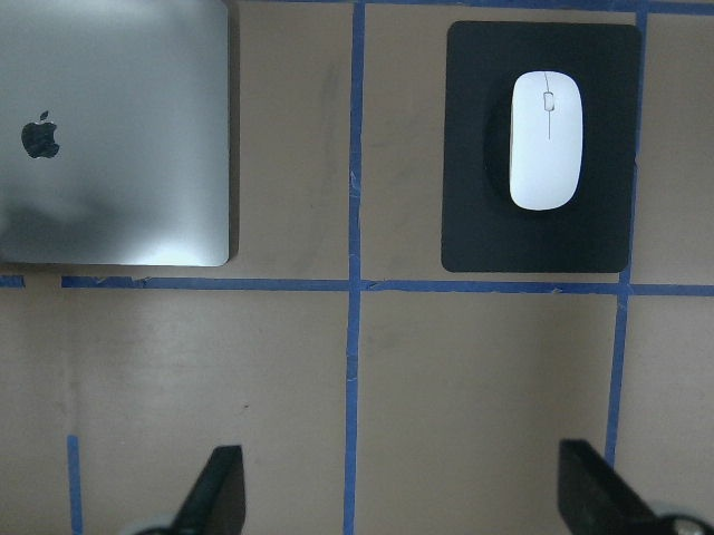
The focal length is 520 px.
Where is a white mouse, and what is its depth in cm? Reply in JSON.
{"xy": [547, 106], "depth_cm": 41.2}
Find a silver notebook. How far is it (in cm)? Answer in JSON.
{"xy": [115, 84], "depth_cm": 41.8}
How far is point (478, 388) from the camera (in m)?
0.464
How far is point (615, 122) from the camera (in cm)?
43.8
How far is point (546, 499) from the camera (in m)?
0.479
